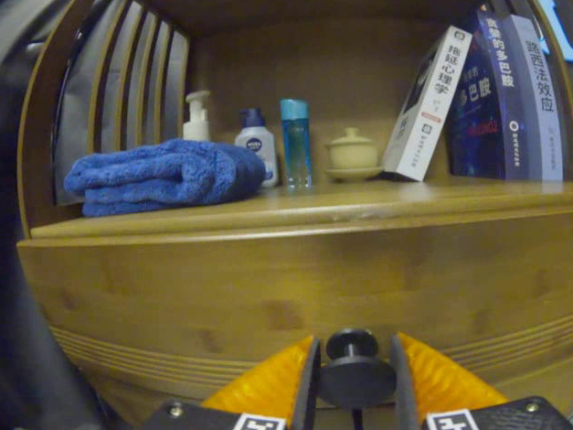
How far off is the cabinet located at column 339, row 286 from whoever took this picture? Answer in centimeters. Answer in JSON.
Answer:
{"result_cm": 14.5}
How far off is the knob located at column 353, row 373 from whoever took this picture? Answer in centimeters. Answer in JSON.
Answer:
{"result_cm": 10.7}
How far off is the countertop located at column 349, row 205 from whoever took this picture? Answer in centimeters. Answer in JSON.
Answer:
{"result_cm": 15.4}
How far off is the spot at column 559, row 216 from whoever took this picture? Answer in centimeters. Answer in JSON.
Answer:
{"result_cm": 12.1}
How far off is the spot at column 160, row 122 from whoever took this picture? Answer in centimeters. Answer in JSON.
Answer:
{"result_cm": 43.0}
How far off is the spot at column 204, row 165 from whoever took this picture? Answer in centimeters. Answer in JSON.
Answer:
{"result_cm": 22.2}
Is the distance from the camera to the spot at column 353, row 112 greater than the distance to the spot at column 299, row 284? Answer in JSON.
Answer:
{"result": true}
